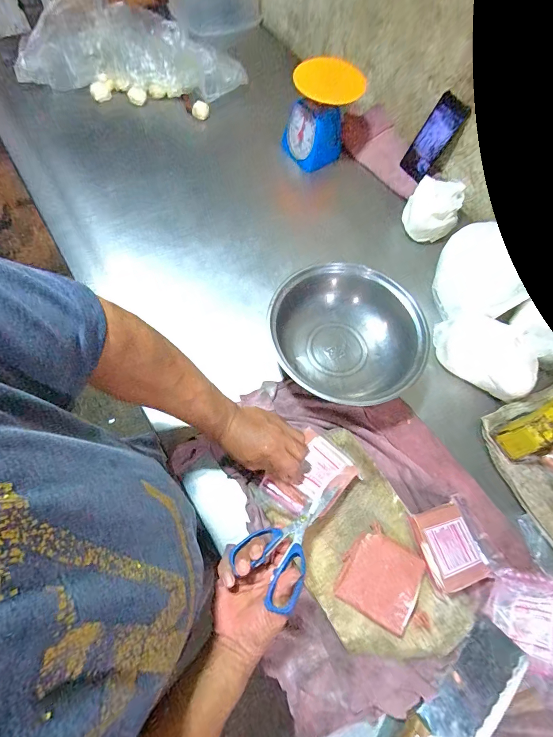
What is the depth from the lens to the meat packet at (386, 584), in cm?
47.2
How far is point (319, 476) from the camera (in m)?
0.487
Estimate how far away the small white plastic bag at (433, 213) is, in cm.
76.1
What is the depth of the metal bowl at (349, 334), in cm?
61.7
